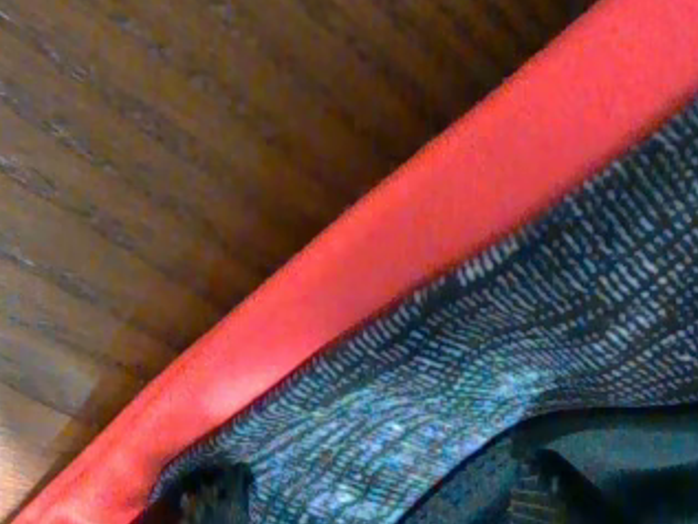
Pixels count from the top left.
Tell me the distance between the camera and the point at 564,225.
Answer:
6.9 cm
The point at 340,38 — depth?
Answer:
6.7 cm
is the point at 379,399 more distant from the lens than the point at 86,69
Answer:
yes
Could you estimate how far the point at 179,456 is from the camera?
Answer:
8.3 cm
In this picture, how far from the camera is the point at 452,307?
Answer:
7.4 cm
Estimate the distance from the camera to the point at 511,254.
Answer:
7.0 cm
Estimate, in the real 3D scene, the distance from the point at 452,307 to the point at 379,399.
Answer:
1.7 cm
